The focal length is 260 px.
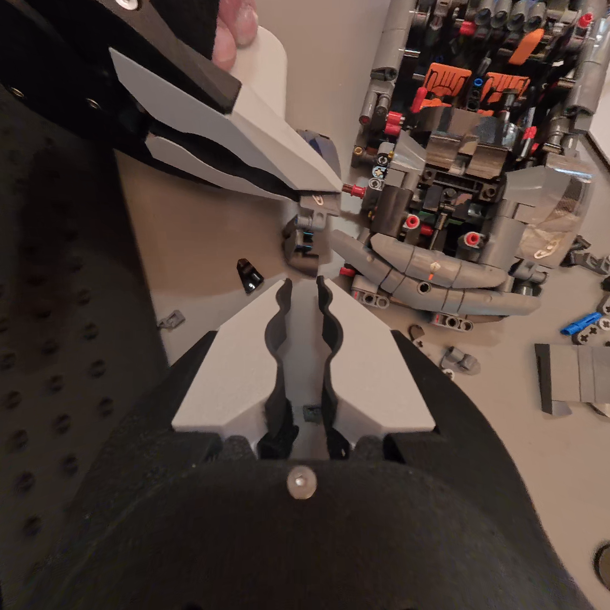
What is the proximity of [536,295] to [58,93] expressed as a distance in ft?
0.803

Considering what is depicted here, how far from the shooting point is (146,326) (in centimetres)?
15.6

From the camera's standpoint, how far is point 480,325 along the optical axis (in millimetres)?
162

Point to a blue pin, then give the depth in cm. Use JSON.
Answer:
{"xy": [581, 327], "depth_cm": 15.5}

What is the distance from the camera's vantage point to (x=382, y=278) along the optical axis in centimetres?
14.1

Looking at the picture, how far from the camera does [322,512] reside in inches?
1.79

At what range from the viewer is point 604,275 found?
0.166 meters

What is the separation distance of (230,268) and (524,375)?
196 millimetres

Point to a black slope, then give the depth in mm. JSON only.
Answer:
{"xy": [249, 275], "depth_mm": 166}

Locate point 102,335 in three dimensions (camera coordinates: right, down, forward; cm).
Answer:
(-11.4, 1.7, 14.4)

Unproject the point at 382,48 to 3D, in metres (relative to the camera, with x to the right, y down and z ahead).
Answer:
(0.045, -0.147, 0.147)

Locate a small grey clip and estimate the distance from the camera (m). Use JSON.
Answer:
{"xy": [171, 320], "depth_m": 0.163}

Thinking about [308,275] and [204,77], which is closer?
[204,77]

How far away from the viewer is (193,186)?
0.183 metres

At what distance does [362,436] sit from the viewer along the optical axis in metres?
0.069

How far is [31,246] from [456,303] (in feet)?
0.816

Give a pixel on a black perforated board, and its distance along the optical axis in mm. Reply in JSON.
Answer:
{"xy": [49, 330], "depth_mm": 144}

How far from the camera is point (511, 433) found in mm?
150

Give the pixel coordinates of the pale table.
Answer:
(502, 432)

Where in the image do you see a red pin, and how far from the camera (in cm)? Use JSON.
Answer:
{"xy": [355, 189], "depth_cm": 16.0}

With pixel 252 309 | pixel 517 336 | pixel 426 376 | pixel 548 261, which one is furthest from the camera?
pixel 517 336
